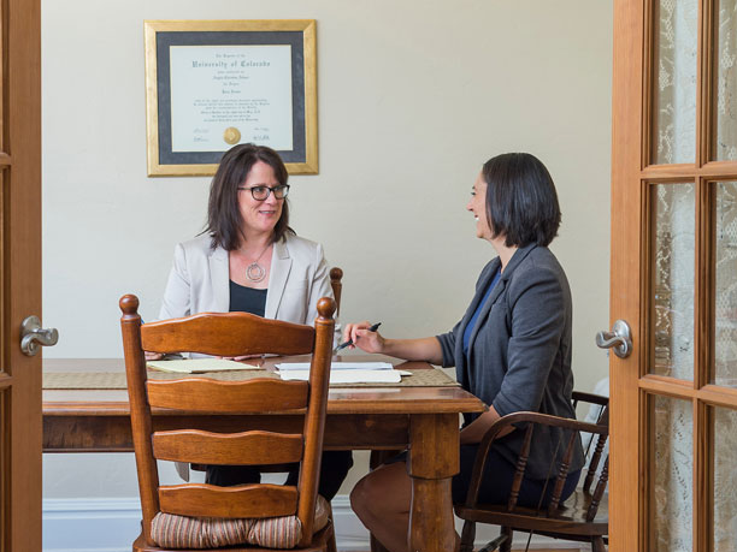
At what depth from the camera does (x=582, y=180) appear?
3804 millimetres

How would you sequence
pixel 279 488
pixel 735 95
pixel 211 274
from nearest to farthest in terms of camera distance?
pixel 735 95
pixel 279 488
pixel 211 274

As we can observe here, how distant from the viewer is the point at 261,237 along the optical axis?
324cm

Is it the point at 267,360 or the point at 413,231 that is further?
the point at 413,231

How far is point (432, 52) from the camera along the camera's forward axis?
3741 mm

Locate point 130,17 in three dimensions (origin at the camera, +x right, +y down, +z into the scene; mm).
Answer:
(-870, -947, 3645)

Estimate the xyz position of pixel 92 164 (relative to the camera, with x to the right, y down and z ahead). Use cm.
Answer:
(-102, -41, 366)

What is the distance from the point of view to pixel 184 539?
6.69 feet

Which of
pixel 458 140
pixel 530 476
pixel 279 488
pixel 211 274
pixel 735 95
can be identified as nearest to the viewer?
pixel 735 95

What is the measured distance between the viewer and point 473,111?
3761mm

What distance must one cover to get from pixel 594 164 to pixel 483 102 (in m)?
0.48

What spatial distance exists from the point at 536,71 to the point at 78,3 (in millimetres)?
1710

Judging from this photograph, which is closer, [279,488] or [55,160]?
[279,488]

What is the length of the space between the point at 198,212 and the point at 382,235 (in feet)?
2.27

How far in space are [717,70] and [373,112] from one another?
2284mm

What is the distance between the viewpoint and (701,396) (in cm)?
153

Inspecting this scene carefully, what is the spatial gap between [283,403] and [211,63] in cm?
200

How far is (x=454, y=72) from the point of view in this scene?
375cm

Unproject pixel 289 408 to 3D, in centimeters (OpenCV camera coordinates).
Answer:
(-16, 26, 198)

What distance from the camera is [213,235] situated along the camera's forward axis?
3.21 meters

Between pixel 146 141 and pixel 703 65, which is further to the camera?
pixel 146 141

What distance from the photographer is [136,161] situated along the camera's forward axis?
3673mm

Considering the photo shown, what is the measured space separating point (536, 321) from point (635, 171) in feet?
3.03
